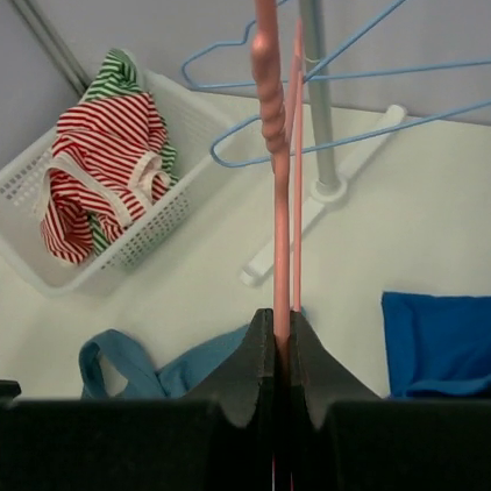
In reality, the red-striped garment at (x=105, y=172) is 0.16 meters wide.
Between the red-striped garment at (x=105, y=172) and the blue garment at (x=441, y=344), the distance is 0.51 meters.
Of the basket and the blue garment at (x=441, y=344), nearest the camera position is the blue garment.
